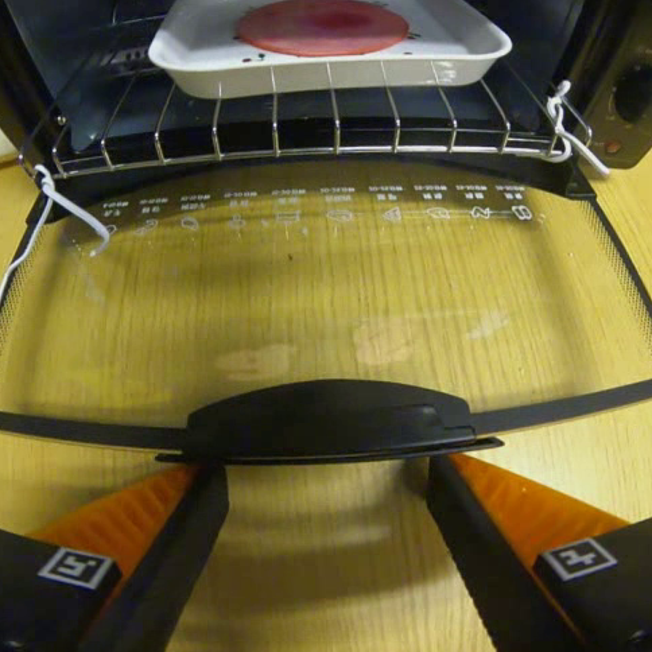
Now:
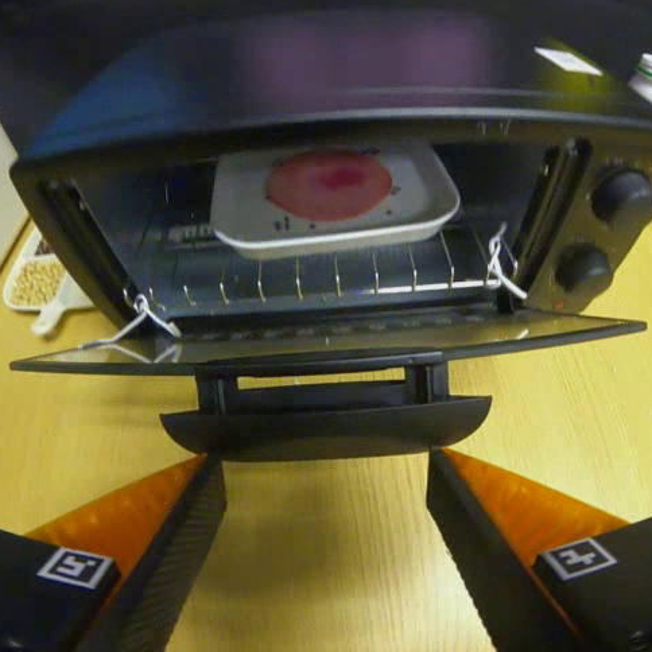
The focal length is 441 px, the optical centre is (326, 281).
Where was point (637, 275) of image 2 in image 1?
out of view
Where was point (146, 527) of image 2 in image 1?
on the gripper
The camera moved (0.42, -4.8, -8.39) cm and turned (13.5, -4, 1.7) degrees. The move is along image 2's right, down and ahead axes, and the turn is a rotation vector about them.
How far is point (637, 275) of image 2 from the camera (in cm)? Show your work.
Same point in image 1: out of view, so can't triangulate
Depth by eye: about 31.3 cm
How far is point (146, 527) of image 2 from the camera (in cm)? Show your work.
Same point in image 1: it moves with the camera, so can't triangulate
Depth by eye: about 9.2 cm
